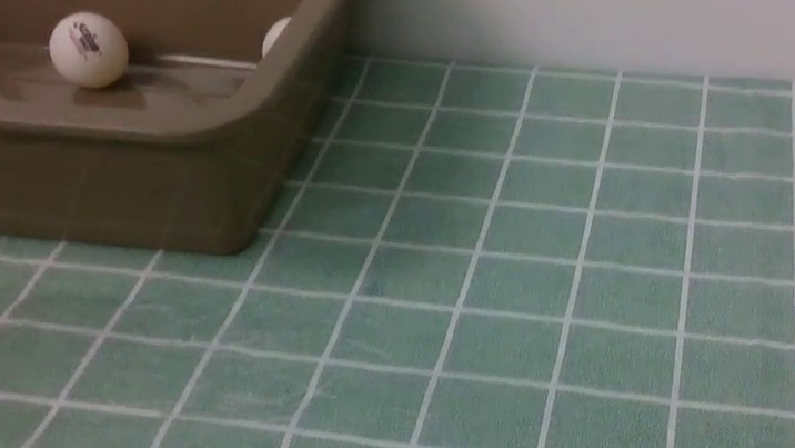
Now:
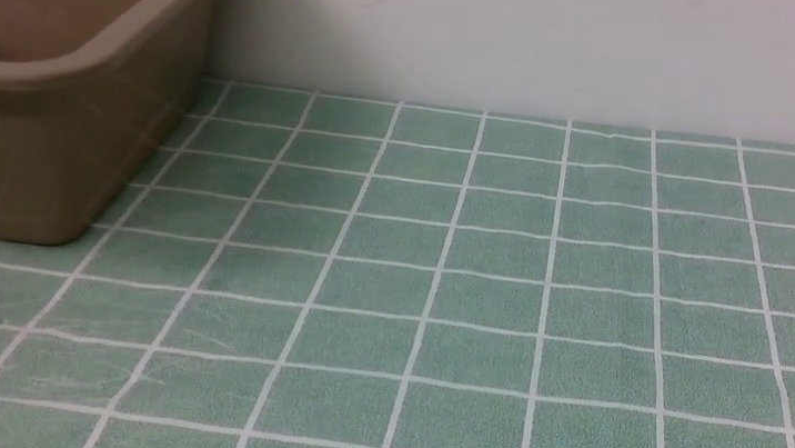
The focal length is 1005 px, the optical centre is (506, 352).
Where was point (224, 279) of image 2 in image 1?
[380, 283]
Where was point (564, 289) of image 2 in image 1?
[703, 280]
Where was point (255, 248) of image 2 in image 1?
[406, 247]
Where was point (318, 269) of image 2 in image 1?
[464, 268]
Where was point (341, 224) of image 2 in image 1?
[484, 215]
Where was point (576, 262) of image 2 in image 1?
[715, 248]
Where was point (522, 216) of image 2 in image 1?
[659, 196]
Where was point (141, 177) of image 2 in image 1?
[296, 173]
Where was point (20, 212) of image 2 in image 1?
[196, 230]
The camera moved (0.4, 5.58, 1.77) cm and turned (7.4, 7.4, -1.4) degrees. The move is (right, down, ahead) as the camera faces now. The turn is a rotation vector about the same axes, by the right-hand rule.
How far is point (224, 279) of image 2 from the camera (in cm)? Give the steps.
Match in image 1: (380, 283)
Lens distortion: small
Without the rotation = (380, 283) rotated by (-7.4, -7.4, 1.4) degrees = (245, 408)
Disparity in y = 408 − 279 = 129 px
Pixels from centre = 408 − 352 = 56 px
Depth = (focal length × move down − pixels from centre × move ahead) / disparity = (1005 × 5.58 − 56 × 1.77) / 129 = (5607.9 − 99.12) / 129 = 5508.78 / 129 = 42.7 cm
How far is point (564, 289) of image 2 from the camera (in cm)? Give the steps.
Match in image 1: (703, 280)
Lens distortion: small
Without the rotation = (703, 280) rotated by (-7.4, -7.4, 1.4) degrees = (571, 413)
Disparity in y = 413 − 289 = 124 px
Pixels from centre = 413 − 352 = 61 px
Depth = (focal length × move down − pixels from centre × move ahead) / disparity = (1005 × 5.58 − 61 × 1.77) / 124 = (5607.9 − 107.97) / 124 = 5499.93 / 124 = 44.4 cm
